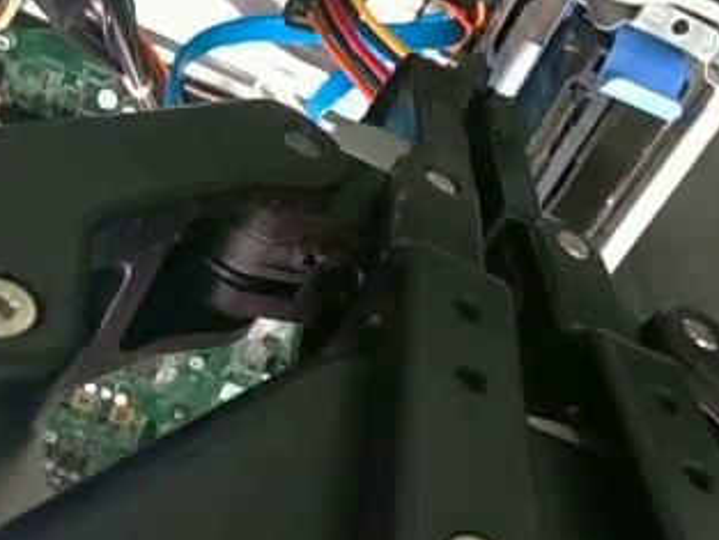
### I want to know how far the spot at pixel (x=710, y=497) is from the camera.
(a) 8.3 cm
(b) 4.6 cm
(a)

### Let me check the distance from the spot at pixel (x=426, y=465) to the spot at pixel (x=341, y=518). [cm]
0.8 cm

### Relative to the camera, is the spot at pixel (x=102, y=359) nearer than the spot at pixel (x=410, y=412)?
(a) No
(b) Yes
(a)

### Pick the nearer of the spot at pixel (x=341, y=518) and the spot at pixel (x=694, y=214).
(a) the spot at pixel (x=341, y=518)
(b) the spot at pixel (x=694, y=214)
(a)

